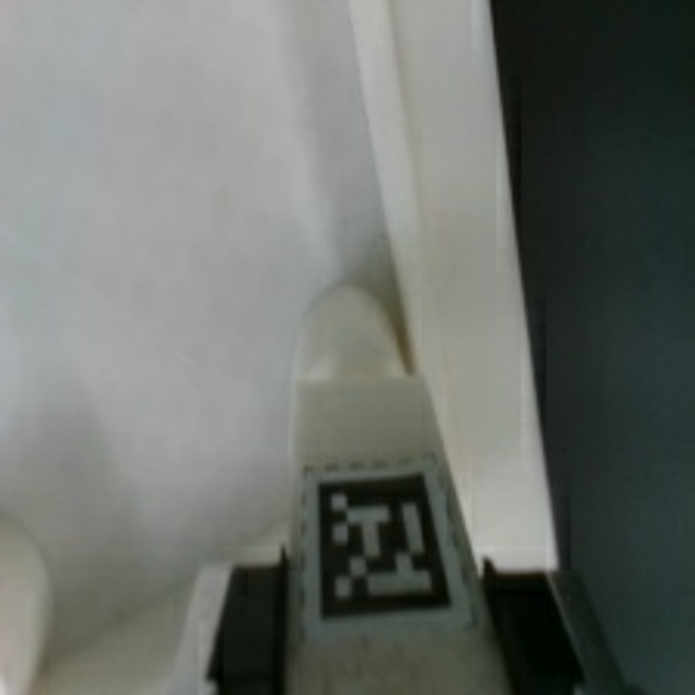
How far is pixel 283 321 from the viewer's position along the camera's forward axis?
14.4 cm

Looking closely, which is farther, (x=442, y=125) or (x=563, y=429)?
(x=563, y=429)

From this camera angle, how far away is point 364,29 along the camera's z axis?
0.352 feet

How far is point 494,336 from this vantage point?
124 millimetres

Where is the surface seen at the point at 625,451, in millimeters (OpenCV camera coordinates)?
(93, 21, 167)

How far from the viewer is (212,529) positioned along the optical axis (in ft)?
0.51

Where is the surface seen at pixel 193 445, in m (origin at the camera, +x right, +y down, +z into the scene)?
(-0.048, 0.018, 0.148)

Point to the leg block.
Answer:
[380,513]

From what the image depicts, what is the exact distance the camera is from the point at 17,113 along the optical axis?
12.6cm

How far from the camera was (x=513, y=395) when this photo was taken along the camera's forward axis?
0.13 m

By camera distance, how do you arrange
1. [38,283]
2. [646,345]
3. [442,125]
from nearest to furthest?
[442,125] → [38,283] → [646,345]

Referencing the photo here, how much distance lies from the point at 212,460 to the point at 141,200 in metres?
0.05

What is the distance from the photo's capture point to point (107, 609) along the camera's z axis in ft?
0.51

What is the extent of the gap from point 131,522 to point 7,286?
5.1 cm

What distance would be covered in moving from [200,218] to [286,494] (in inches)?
2.14

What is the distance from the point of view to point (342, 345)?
12.8 cm

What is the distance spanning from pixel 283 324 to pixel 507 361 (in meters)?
0.06

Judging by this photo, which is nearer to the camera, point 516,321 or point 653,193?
point 516,321
